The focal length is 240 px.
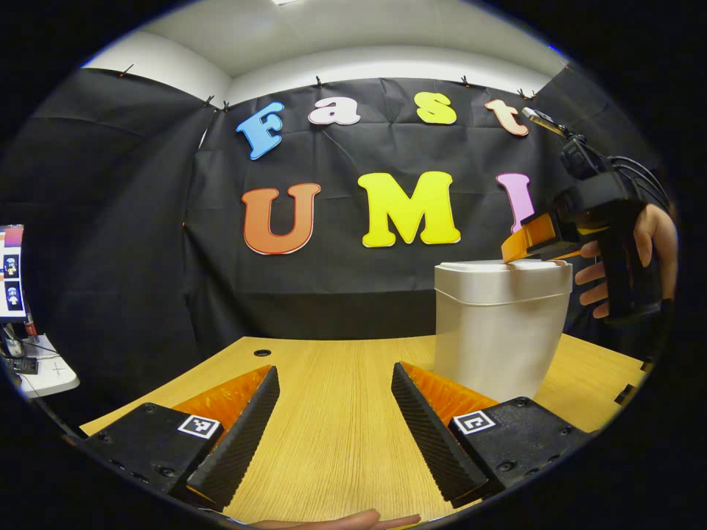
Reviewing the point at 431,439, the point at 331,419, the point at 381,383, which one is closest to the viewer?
the point at 431,439

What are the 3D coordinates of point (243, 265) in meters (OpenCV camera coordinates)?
(-0.371, 0.000, 0.733)

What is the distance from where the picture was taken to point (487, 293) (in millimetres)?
238

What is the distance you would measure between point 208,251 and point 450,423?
0.845 metres

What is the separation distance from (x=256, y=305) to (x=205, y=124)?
0.952 meters

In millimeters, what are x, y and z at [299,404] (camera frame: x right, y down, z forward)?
(-90, 276, 335)

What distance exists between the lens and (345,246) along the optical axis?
0.759 meters

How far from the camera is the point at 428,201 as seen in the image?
2.510 ft

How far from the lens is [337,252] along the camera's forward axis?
75.5 centimetres

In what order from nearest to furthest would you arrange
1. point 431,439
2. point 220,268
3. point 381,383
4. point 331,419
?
point 431,439 → point 331,419 → point 381,383 → point 220,268

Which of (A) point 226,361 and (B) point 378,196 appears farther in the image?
(B) point 378,196

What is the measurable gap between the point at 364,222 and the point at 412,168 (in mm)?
302

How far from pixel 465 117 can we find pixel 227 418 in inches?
48.75

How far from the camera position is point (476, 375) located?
249 mm

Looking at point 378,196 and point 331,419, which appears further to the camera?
point 378,196

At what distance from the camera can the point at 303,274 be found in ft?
2.434

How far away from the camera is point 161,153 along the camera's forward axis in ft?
1.764

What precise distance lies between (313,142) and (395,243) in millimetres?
547

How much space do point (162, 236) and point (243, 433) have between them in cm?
81.4

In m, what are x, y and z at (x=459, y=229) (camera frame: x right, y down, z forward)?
(0.370, -0.142, 0.757)

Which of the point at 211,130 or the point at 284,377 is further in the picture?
the point at 211,130

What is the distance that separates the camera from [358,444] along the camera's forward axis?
0.747 ft

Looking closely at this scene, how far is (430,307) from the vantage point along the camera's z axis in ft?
2.419
